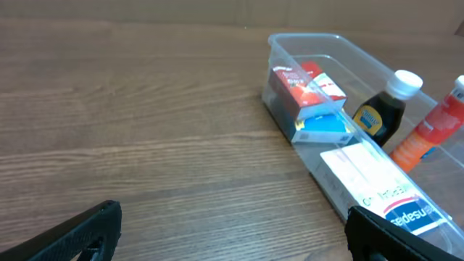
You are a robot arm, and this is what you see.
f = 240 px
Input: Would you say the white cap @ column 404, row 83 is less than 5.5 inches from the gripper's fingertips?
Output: no
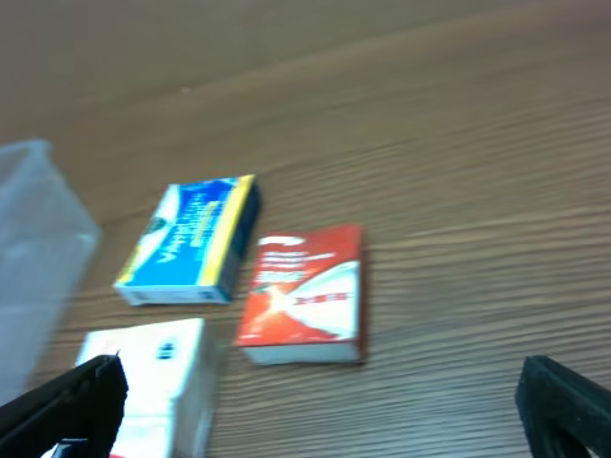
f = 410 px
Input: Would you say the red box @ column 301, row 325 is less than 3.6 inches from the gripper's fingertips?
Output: no
